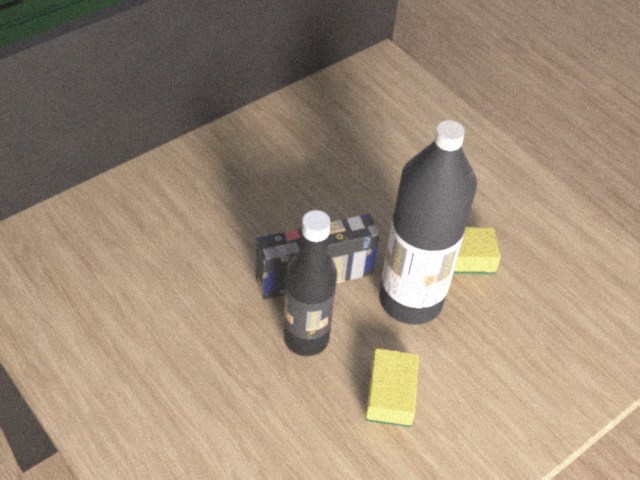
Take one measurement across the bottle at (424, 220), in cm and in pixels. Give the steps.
True size ~ 8.4 cm
Edges: (394, 212), (463, 232)
Size in pixels = sqrt((463 - 394)**2 + (232 - 212)**2) = 72 px
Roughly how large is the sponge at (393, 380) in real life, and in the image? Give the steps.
True size ~ 9.0 cm
Edges: (389, 424), (397, 351)
Size in pixels = sqrt((397 - 389)**2 + (424 - 351)**2) = 73 px
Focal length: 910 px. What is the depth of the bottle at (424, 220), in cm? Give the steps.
Distance = focal length * true size / size in pixels = 910 * 8.4 / 72 = 106.2 cm
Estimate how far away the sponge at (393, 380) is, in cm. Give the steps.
Distance = focal length * true size / size in pixels = 910 * 9.0 / 73 = 112.2 cm
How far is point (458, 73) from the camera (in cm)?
255.5
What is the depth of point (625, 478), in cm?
180.1
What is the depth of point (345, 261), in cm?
119.4
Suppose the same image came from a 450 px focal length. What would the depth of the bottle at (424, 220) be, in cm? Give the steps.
Distance = focal length * true size / size in pixels = 450 * 8.4 / 72 = 52.5 cm
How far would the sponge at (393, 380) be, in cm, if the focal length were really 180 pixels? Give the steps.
Distance = focal length * true size / size in pixels = 180 * 9.0 / 73 = 22.2 cm
